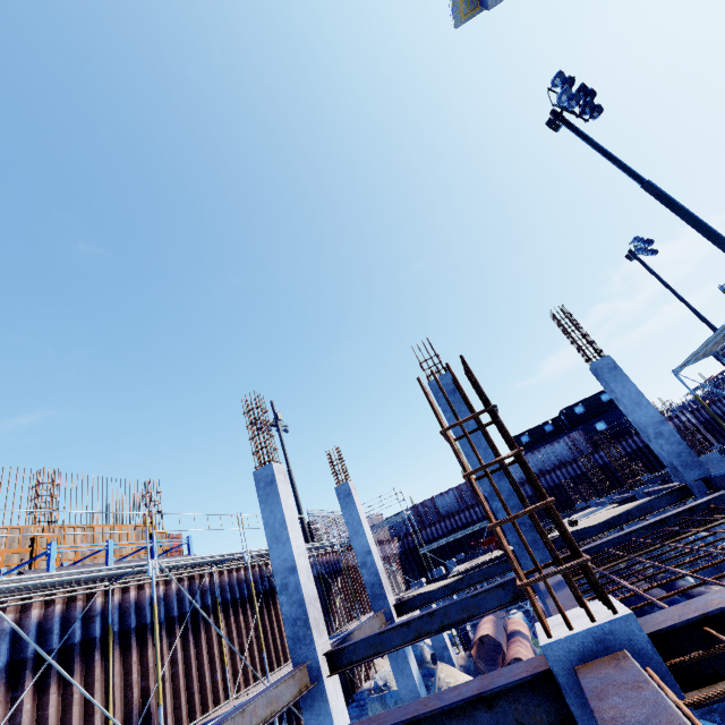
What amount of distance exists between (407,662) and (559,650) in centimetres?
1109

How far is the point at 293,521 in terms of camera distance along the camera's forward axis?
8.82 metres

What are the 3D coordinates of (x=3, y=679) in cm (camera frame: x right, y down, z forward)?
(-731, 645, 739)

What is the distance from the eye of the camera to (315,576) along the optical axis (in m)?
19.4

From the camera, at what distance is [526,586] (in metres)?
2.49

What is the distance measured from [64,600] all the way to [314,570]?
12.7 meters

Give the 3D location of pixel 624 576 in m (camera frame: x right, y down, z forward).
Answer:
(3.18, 2.59, 4.39)

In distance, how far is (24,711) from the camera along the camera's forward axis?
7418mm

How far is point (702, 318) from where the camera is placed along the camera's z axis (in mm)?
25062

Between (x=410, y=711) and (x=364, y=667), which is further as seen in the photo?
(x=364, y=667)

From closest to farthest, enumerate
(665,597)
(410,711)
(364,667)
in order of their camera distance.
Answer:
(410,711) → (665,597) → (364,667)

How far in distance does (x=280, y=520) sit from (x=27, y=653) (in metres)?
5.98

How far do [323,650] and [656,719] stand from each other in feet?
25.4

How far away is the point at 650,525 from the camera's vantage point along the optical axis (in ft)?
21.0

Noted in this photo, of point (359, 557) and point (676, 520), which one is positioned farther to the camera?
point (359, 557)

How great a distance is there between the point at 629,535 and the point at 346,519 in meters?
8.85

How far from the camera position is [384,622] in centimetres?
1128

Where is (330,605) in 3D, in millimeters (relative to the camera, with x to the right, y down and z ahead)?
(-1734, 13050, 19469)

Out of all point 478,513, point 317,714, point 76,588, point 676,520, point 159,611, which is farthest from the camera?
point 478,513

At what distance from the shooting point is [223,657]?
1200 cm

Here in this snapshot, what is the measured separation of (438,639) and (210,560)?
10.0 m

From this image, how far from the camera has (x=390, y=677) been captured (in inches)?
583

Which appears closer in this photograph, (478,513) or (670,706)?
(670,706)
